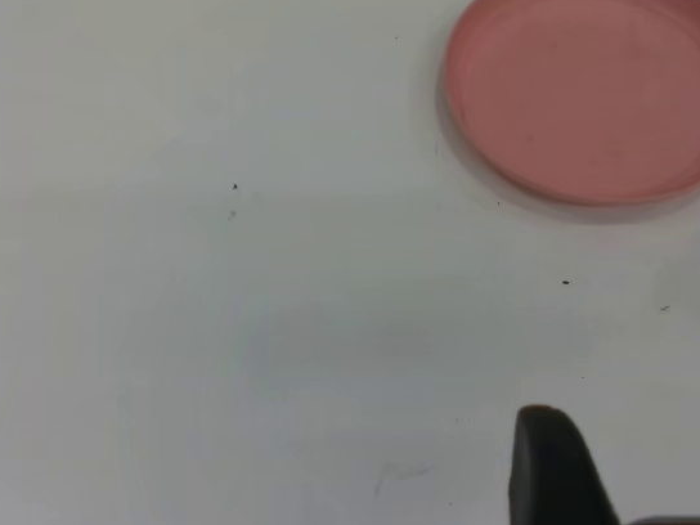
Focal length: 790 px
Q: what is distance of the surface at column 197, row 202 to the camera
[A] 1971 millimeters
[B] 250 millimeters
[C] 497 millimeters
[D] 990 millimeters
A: [C] 497 millimeters
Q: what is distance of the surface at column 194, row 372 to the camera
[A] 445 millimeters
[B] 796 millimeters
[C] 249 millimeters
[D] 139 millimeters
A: [A] 445 millimeters
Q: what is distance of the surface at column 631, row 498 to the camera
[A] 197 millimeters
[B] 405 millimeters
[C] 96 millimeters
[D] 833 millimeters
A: [B] 405 millimeters
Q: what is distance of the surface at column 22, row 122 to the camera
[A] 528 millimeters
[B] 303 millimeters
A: [A] 528 millimeters
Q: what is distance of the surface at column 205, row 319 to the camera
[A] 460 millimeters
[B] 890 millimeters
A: [A] 460 millimeters
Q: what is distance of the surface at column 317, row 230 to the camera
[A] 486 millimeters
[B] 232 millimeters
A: [A] 486 millimeters
